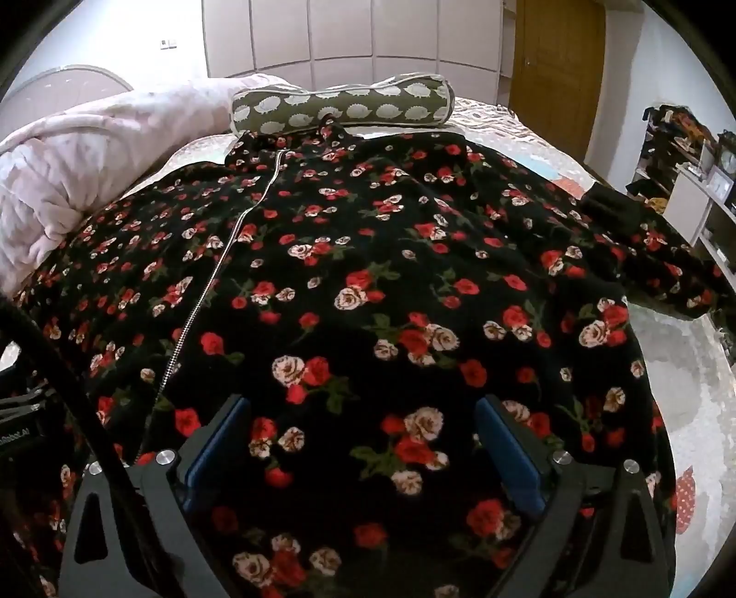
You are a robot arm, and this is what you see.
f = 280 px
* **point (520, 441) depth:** 6.8 centimeters
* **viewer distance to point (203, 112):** 46.6 centimeters
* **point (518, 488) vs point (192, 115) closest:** point (518, 488)
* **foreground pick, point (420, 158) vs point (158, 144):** point (420, 158)
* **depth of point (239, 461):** 7.8 centimeters
